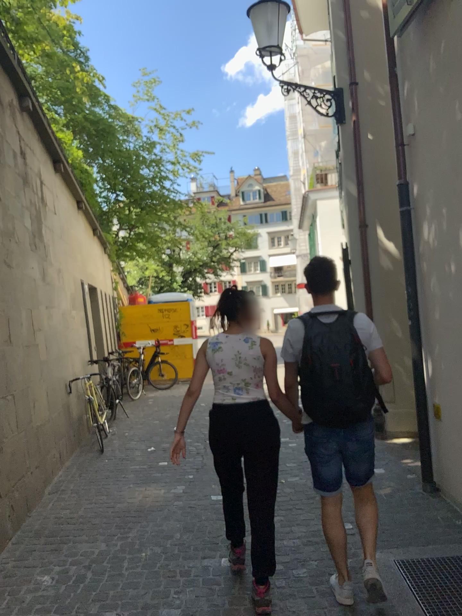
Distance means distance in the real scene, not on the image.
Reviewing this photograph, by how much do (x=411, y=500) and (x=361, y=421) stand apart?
6.56 ft

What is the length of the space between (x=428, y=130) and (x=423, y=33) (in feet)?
2.28

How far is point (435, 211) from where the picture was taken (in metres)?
3.88

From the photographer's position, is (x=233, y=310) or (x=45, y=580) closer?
(x=233, y=310)

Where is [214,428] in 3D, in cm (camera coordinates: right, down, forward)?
(-10, 66, 281)

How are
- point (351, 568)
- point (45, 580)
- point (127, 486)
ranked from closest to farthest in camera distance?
1. point (351, 568)
2. point (45, 580)
3. point (127, 486)

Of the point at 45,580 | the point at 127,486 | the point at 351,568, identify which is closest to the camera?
the point at 351,568

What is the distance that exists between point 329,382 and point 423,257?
7.13 ft

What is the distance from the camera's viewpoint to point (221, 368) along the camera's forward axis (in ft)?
9.06

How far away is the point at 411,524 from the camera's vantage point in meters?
3.60

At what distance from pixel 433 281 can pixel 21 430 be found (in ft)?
11.5

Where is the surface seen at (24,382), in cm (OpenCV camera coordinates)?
(-176, 65, 438)

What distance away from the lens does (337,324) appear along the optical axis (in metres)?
2.53

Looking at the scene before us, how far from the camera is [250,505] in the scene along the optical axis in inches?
107

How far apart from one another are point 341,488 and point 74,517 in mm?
2402

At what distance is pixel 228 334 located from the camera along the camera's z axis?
284 centimetres

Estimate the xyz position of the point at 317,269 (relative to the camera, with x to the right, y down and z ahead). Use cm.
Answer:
(45, -19, 270)

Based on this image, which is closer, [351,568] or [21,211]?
[351,568]

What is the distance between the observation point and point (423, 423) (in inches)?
170

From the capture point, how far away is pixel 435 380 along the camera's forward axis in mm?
4137

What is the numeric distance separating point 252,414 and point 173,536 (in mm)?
1448

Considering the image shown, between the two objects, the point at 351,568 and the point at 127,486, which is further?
the point at 127,486

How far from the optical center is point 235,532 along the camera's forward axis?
3.00 meters
